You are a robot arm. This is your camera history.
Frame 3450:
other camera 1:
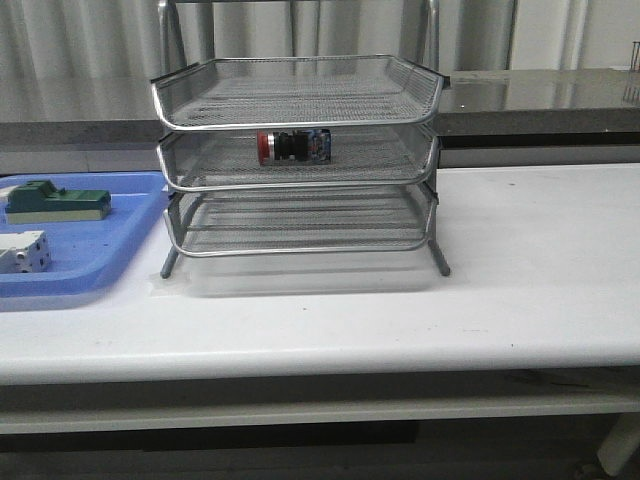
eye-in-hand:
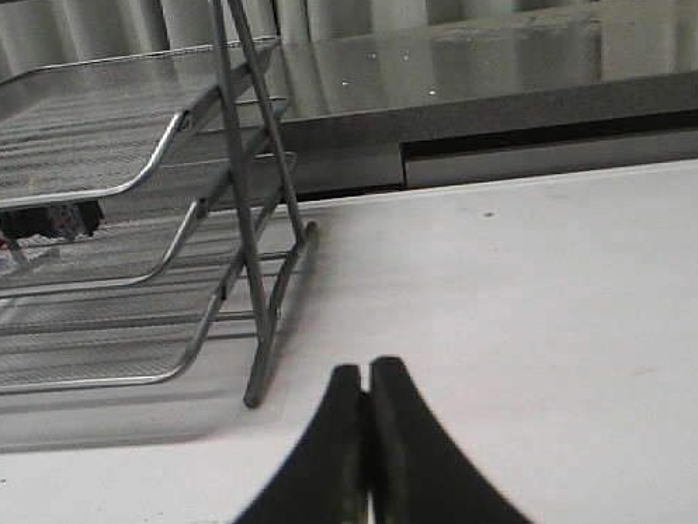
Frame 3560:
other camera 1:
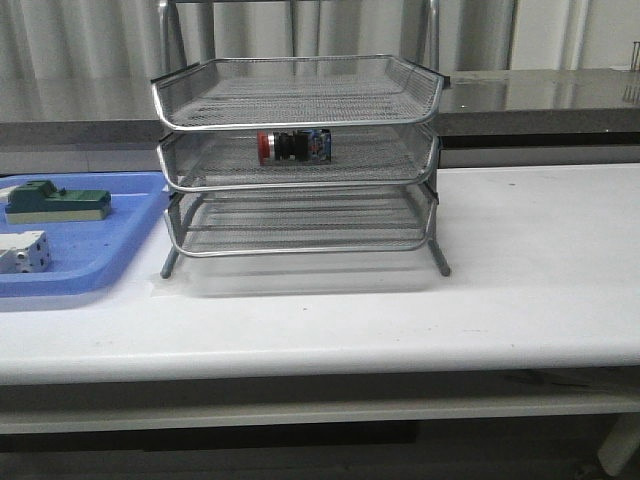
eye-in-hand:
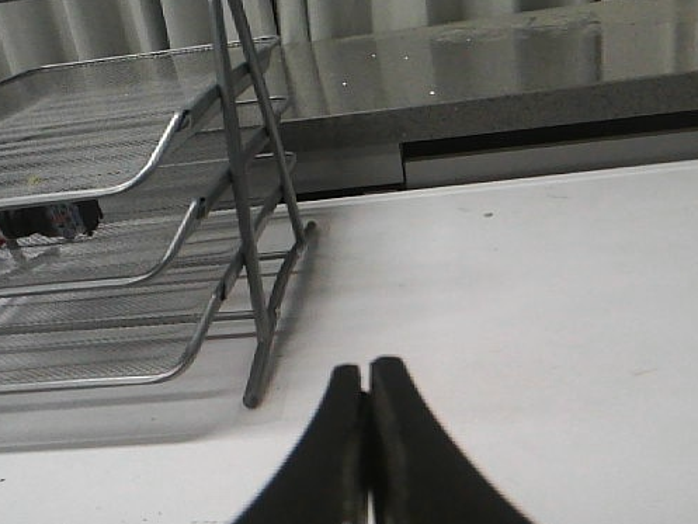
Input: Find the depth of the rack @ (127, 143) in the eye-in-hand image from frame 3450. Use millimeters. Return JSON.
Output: {"estimate_mm": 479}
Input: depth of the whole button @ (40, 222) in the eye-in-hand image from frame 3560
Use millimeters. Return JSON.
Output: {"estimate_mm": 482}
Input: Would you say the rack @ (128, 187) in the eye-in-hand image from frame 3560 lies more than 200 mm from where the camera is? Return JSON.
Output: {"estimate": true}
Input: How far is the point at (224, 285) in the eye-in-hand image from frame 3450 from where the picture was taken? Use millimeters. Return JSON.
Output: {"estimate_mm": 455}
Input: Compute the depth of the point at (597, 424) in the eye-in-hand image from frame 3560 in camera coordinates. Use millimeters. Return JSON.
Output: {"estimate_mm": 396}
